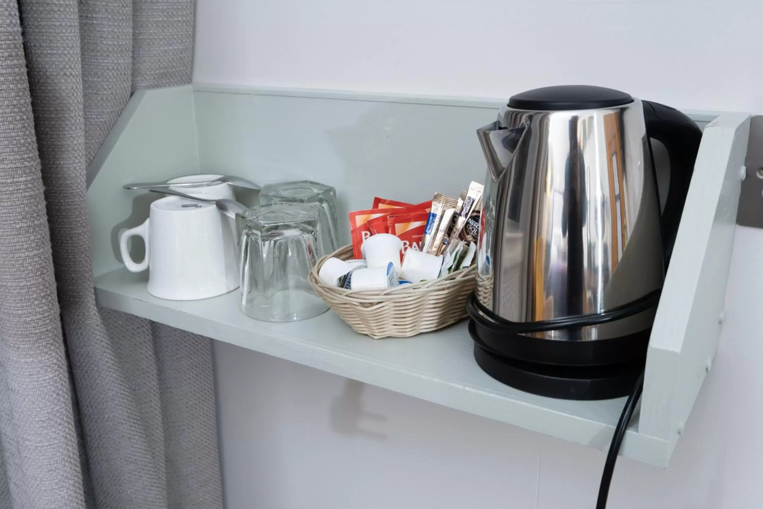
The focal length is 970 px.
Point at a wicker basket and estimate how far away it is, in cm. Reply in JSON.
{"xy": [397, 302], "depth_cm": 80.2}
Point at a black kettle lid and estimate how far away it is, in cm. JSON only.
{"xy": [568, 98], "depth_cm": 69.4}
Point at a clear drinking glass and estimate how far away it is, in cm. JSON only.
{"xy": [280, 261], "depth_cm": 92.0}
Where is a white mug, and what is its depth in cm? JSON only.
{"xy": [185, 250], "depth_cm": 95.0}
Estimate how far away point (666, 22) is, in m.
0.82
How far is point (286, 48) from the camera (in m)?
1.04
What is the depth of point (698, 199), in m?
0.68
